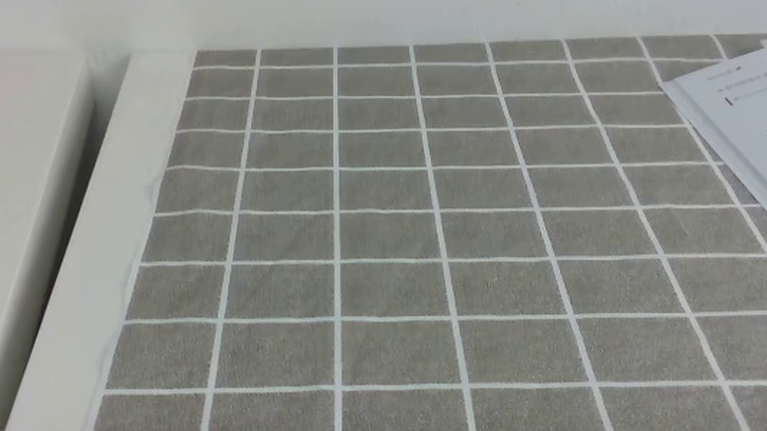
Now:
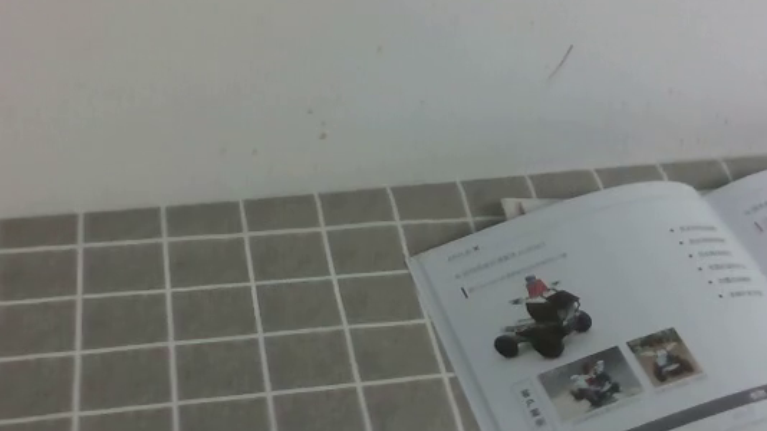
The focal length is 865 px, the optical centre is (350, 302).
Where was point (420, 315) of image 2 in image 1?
[679, 121]
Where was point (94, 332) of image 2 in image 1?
[349, 120]
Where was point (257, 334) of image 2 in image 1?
[508, 127]
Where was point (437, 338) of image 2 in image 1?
[701, 136]
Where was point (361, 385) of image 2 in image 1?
[620, 165]
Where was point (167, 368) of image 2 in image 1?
[420, 145]
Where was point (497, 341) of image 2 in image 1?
out of view
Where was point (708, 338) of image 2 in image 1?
out of view
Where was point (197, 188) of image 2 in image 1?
[446, 22]
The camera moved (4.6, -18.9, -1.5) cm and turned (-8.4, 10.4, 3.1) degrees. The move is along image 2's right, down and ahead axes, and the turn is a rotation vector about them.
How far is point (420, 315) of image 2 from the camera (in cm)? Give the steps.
Match in image 1: (679, 121)
Lens distortion: small
With the camera's turn undone = (679, 121) rotated by (8.4, -10.4, -3.1) degrees = (506, -17)
Disparity in y = -17 − 315 = -332 px
Pixels from centre = -17 − 302 = -319 px
Depth = (focal length × move down − pixels from centre × move ahead) / disparity = (865 × (-18.9) − (-319) × (-1.5)) / (-332) = (-16348.5 − 478.5) / (-332) = -16827 / (-332) = 50.7 cm
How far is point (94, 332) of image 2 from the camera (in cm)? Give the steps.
Match in image 1: (349, 120)
Lens distortion: small
With the camera's turn undone = (349, 120) rotated by (8.4, -10.4, -3.1) degrees = (172, -18)
Disparity in y = -18 − 332 = -350 px
Pixels from centre = -18 − 302 = -320 px
Depth = (focal length × move down − pixels from centre × move ahead) / disparity = (865 × (-18.9) − (-320) × (-1.5)) / (-350) = (-16348.5 − 480) / (-350) = -16828.5 / (-350) = 48.1 cm
